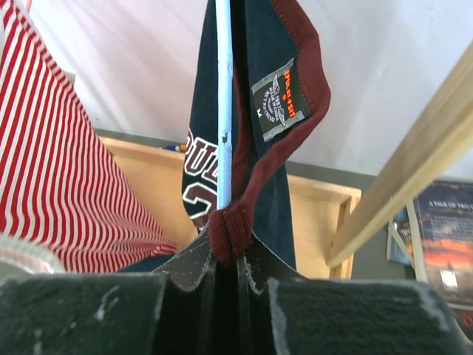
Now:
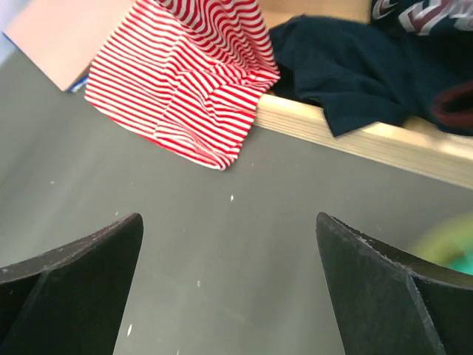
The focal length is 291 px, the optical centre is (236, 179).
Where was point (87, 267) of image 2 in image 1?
on the gripper
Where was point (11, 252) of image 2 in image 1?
out of view
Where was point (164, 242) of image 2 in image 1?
out of view
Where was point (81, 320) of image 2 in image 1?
on the gripper
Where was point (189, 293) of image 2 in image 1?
out of view
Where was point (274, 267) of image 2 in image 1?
out of view
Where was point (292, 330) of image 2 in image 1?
out of view
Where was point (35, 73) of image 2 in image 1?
out of view
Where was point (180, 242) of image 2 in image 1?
out of view
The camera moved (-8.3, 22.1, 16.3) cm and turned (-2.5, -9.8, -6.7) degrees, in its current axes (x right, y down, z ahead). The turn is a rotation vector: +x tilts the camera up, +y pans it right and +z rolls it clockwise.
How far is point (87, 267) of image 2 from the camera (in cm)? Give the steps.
In image 1: it moves with the camera, so can't triangulate
Depth ≈ 9.2 cm
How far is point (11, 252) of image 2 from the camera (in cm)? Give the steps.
In image 1: out of view, so can't triangulate
Depth ≈ 38.9 cm
